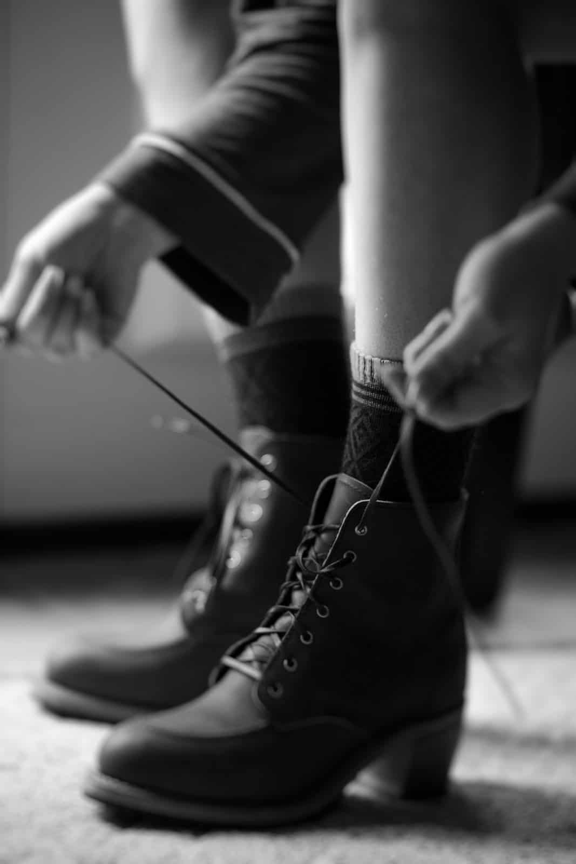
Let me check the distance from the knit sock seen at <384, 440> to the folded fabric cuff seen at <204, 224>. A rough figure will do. About 29 cm apart.
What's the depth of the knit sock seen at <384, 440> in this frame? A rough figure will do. Roughly 104 cm from the viewpoint.
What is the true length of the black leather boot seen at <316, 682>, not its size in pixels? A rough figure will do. About 29 cm.
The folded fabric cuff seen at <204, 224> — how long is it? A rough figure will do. Somewhere around 16 cm.
